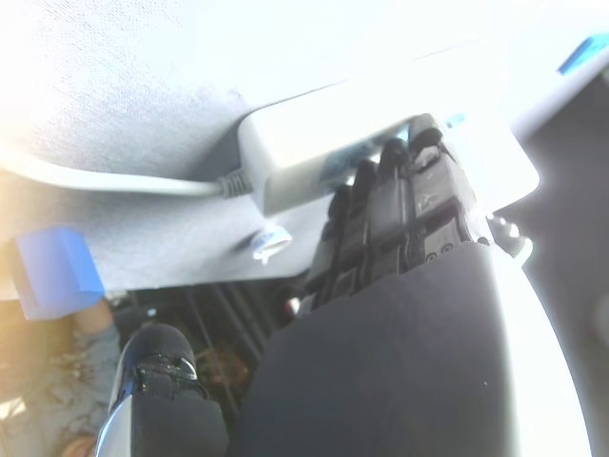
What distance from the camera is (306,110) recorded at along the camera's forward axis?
0.14m

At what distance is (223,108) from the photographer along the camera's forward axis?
0.466 feet

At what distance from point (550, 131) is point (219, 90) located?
89.0cm

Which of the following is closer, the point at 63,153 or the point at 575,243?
the point at 63,153

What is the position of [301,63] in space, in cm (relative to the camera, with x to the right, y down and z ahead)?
(-1.1, -8.2, 14.2)

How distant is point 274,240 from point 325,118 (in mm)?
223

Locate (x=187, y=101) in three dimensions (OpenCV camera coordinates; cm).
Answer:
(-5.7, -5.8, 12.9)

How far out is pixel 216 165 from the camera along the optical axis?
180 mm

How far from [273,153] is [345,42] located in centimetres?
6.3

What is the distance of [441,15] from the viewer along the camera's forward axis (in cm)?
16.5

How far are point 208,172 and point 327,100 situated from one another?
0.275 feet

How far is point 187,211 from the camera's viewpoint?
0.731 ft

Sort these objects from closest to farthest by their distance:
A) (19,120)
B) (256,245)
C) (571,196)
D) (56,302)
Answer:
(19,120) < (56,302) < (256,245) < (571,196)

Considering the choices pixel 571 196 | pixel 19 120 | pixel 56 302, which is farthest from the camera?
pixel 571 196

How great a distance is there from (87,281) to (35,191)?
0.05m

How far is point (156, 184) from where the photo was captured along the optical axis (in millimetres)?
148

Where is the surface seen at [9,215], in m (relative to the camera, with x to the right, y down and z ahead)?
(-0.140, -0.012, 0.135)

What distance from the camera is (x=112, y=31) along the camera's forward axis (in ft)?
0.29

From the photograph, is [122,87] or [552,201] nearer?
[122,87]

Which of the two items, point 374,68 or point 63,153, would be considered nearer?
point 63,153

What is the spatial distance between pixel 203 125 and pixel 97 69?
5.1cm

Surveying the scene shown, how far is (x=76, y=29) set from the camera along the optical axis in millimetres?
84

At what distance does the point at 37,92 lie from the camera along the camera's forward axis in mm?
93
